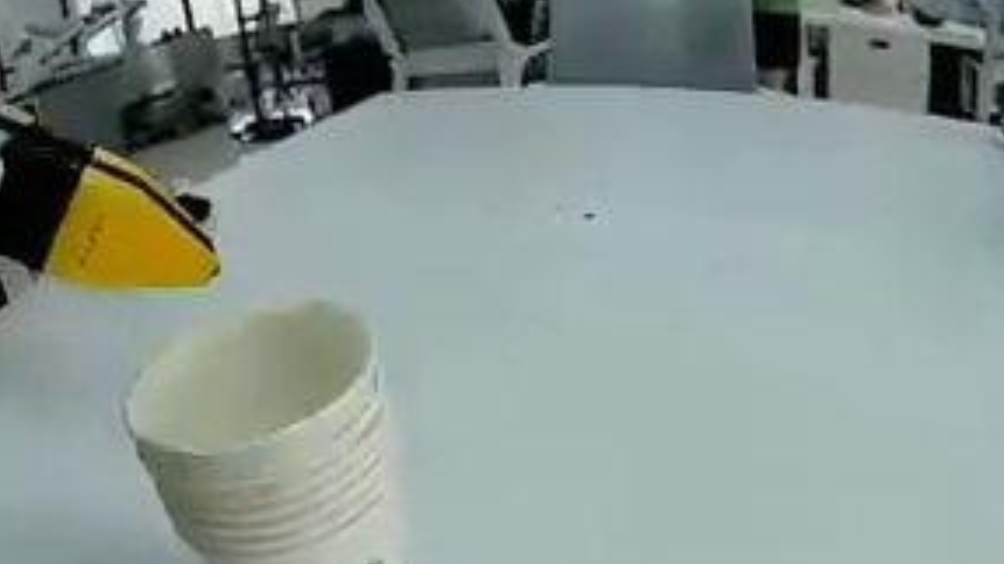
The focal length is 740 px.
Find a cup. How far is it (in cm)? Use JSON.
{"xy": [313, 450], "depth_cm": 18.9}
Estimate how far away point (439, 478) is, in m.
0.341
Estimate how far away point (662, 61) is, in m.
1.431
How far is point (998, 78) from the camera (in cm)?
192.0
